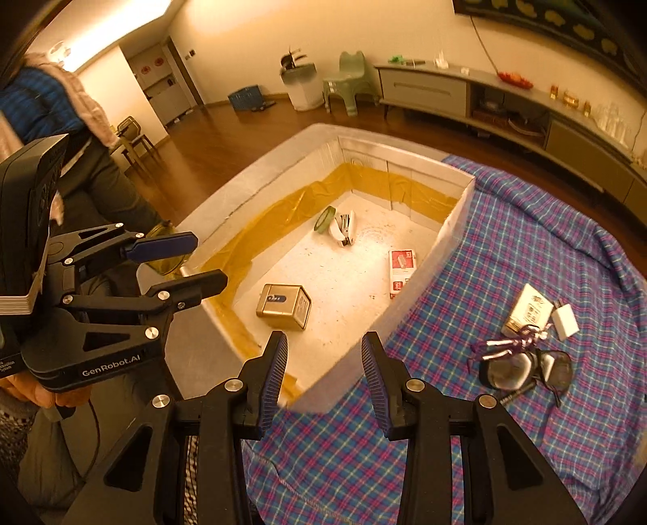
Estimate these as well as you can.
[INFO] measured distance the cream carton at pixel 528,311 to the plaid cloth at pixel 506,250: 11.2 cm
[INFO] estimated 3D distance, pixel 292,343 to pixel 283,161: 46.6 cm
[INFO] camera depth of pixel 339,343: 29.5 cm
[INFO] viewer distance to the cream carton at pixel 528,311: 22.4 cm
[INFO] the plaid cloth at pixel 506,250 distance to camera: 29.8 cm
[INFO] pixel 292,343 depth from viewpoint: 31.0 cm
